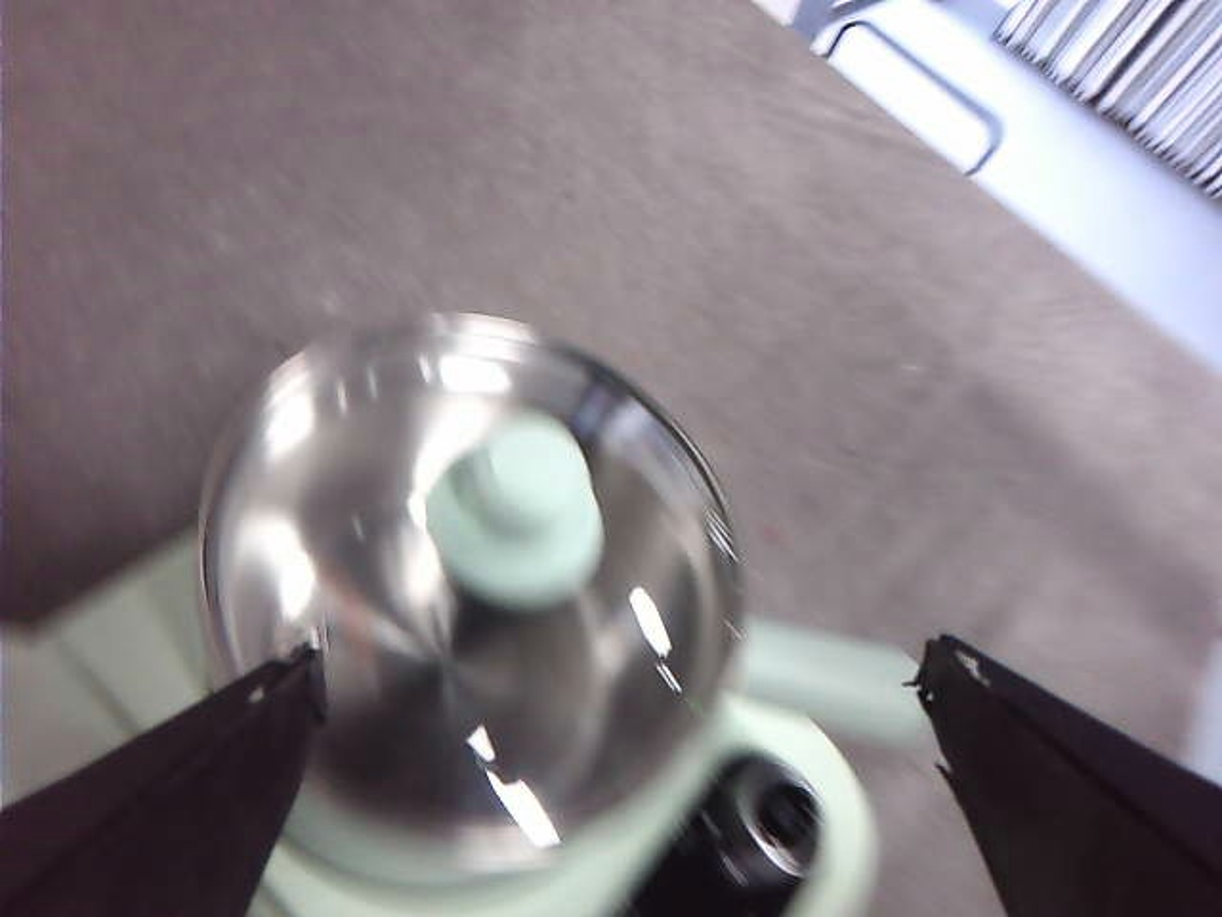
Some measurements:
Prompt: I need the width of the lid at pixel (x=527, y=644).
[1] 6.1 inches [2] 2.8 inches
Response: 1

Prompt: Looking at this photo, what's the depth of the lid at pixel (x=527, y=644)?
[1] 9.2 inches [2] 5.6 inches
Response: 1

